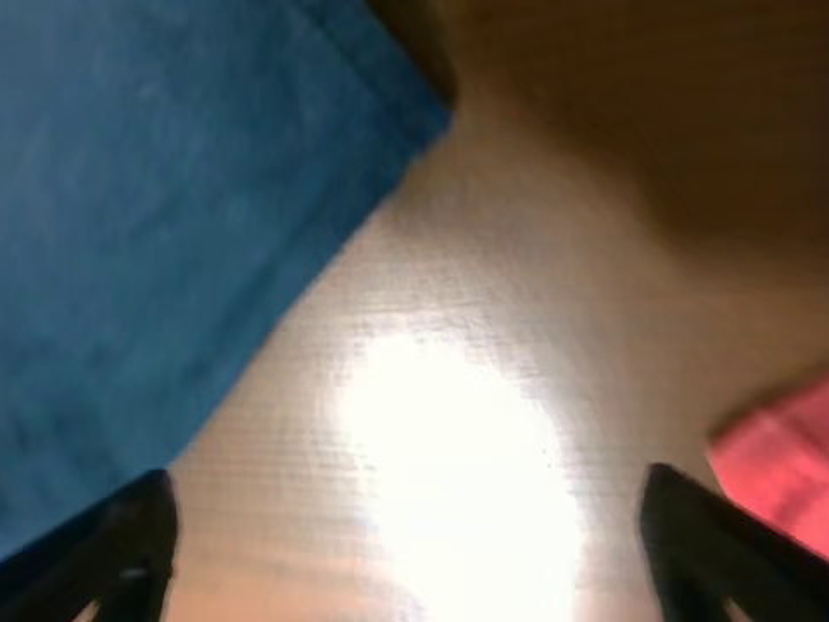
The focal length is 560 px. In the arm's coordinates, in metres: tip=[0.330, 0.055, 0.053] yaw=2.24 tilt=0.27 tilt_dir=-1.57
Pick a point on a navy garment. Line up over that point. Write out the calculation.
Navy garment: at (130, 154)
Going straight down, the gripper lands at: (455, 373)
Gap right in the image ~ -0.095 m
Gap up in the image ~ 0.059 m
Image right, in the arm's axes = (cos(yaw), sin(yaw)) = (cos(2.24), sin(2.24)) = (-0.620, 0.784)
Image up, in the arm's axes = (-sin(yaw), cos(yaw)) = (-0.784, -0.620)
Move = gap right * image right + gap up * image up = -0.095 * (-0.620, 0.784) + 0.059 * (-0.784, -0.620) = (0.013, -0.111) m
Target = tip + move = (0.330, 0.055) + (0.013, -0.111) = (0.343, -0.056) m
Length of the move = sqrt(0.013**2 + (-0.111)**2) = 0.112 m
Lined up already (within 0.02 m)? 0.112 >= 0.02, so no
